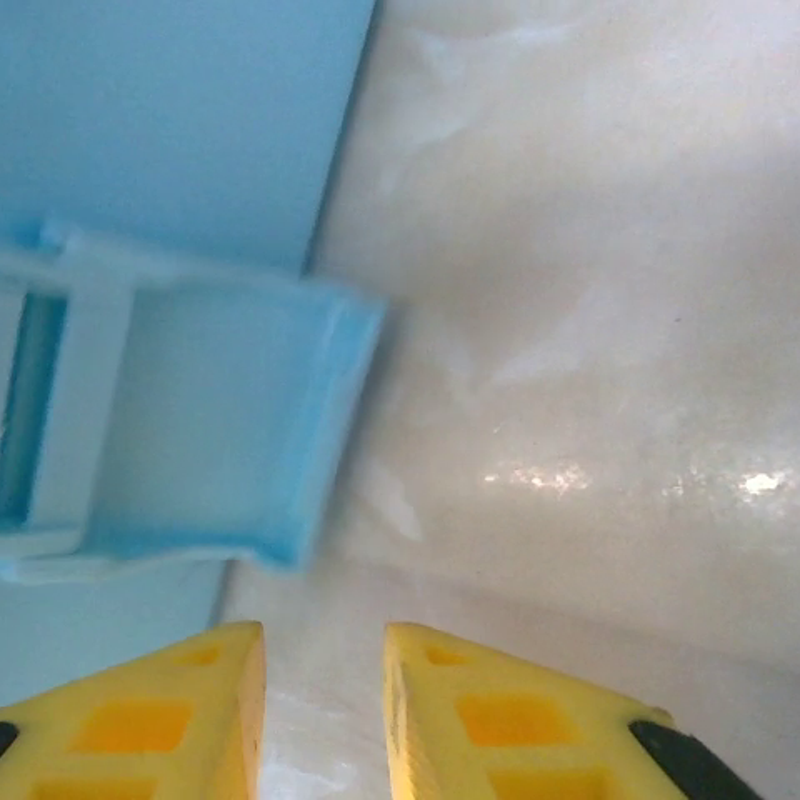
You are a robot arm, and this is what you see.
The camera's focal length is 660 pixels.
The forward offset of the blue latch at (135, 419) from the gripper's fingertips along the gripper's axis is 2 cm.
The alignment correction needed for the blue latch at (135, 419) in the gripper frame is 3 cm to the left and 3 cm up.
